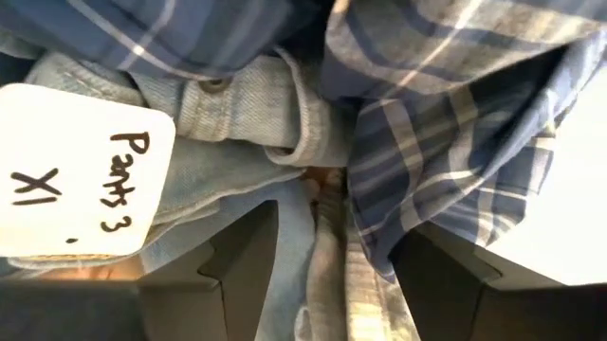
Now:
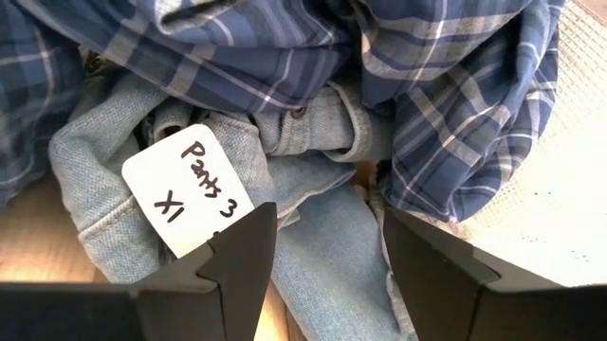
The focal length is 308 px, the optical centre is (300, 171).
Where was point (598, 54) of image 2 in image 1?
out of view
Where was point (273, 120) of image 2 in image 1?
[168, 87]
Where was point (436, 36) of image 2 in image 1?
[458, 24]
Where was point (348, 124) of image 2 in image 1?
[296, 119]
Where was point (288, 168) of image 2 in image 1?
[207, 151]
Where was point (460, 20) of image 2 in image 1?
[512, 6]
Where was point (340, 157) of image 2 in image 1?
[279, 159]
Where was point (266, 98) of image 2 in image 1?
[137, 50]
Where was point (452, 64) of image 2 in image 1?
[465, 81]
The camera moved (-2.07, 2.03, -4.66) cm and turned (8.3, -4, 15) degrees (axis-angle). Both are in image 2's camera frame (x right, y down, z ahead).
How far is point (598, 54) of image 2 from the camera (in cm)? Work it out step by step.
Match in image 1: out of view, so can't triangulate
Depth by eye ≈ 21.0 cm
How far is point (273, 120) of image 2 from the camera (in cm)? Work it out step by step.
Match in image 1: (168, 87)
Lens distortion: small
Corrected for the turn = (168, 87) rotated by (-8.3, 4, -15) degrees = (184, 167)
Shift in x = 184 - 273 = -89 px
Pixels from centre = 184 - 300 = -116 px
Depth = (focal length · move right - pixels from centre · move ahead) / shift = (308 · (-2.07) - (-116) · (-4.66)) / (-89) = (-637.56 - 540.56) / (-89) = -1178.12 / (-89) = 13.2 cm
